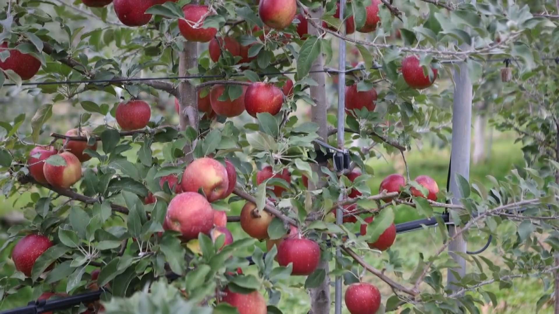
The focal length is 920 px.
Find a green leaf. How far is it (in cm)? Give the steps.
Location: (307, 56)
Edge pixels: (299, 78), (314, 35)
Span in pixels = sqrt((314 - 299)^2 + (78 - 35)^2) = 46 px
Real span ≈ 8.4 cm
Depth = focal length * real span / span in pixels = 920 * 8.4 / 46 = 168.0 cm
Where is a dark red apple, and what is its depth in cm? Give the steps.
Location: (189, 215)
Edge pixels: (166, 213), (213, 217)
Span in pixels = sqrt((213 - 166)^2 + (217 - 213)^2) = 47 px
Real span ≈ 7.6 cm
Depth = focal length * real span / span in pixels = 920 * 7.6 / 47 = 148.8 cm
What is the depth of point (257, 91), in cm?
177.7
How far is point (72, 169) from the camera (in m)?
1.809
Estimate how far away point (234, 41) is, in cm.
200.5
